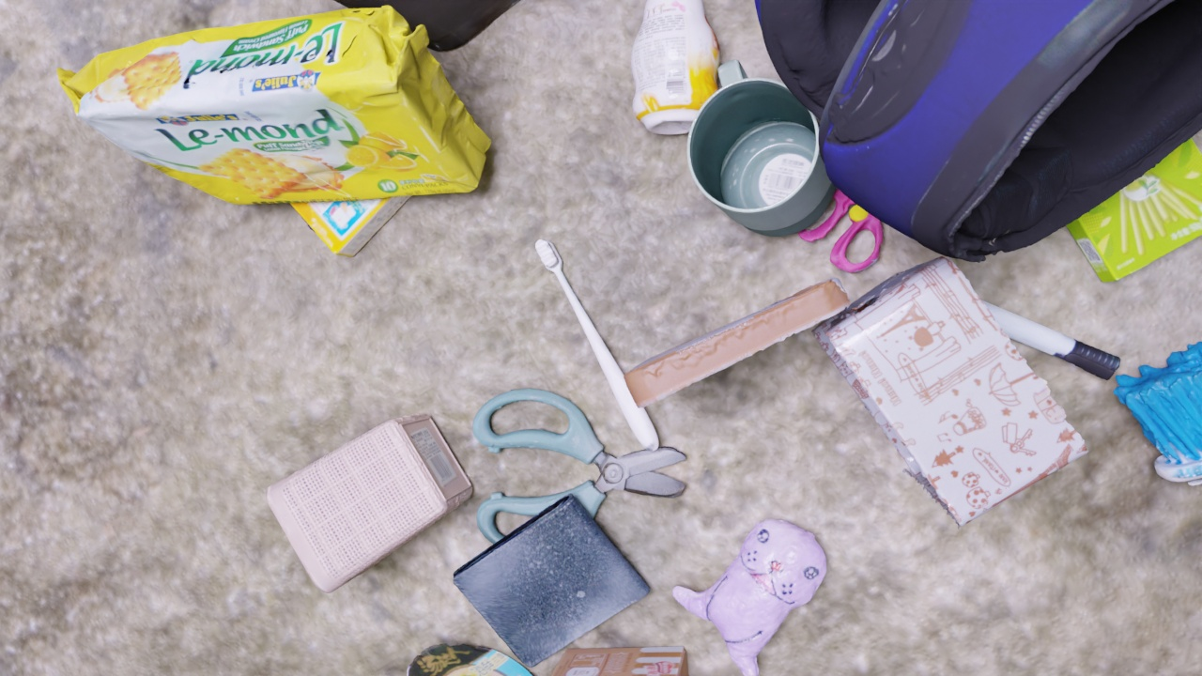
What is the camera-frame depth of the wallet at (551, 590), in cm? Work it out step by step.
Edge pixels: (489, 624), (613, 542)
True size across the view ≈ 11.2 cm
Size in pixels = √((613 - 489)² + (624 - 542)²) = 149 px
Focal length ≈ 860 px
Distance = focal length × true size / size in pixels = 860 × 11.2 / 149 = 64.6 cm
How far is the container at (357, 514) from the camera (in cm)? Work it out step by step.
Edge pixels: (291, 544), (451, 449)
True size across the view ≈ 14.0 cm
Size in pixels = √((451 - 291)² + (544 - 449)²) = 186 px
Distance = focal length × true size / size in pixels = 860 × 14.0 / 186 = 64.7 cm
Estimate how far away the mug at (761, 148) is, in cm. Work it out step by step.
Edge pixels: (695, 120), (834, 192)
True size across the view ≈ 10.5 cm
Size in pixels = √((834 - 695)² + (192 - 120)²) = 157 px
Distance = focal length × true size / size in pixels = 860 × 10.5 / 157 = 57.5 cm
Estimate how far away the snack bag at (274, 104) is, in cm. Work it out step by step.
Edge pixels: (85, 121), (457, 96)
True size across the view ≈ 25.3 cm
Size in pixels = √((457 - 85)² + (121 - 96)²) = 373 px
Distance = focal length × true size / size in pixels = 860 × 25.3 / 373 = 58.3 cm
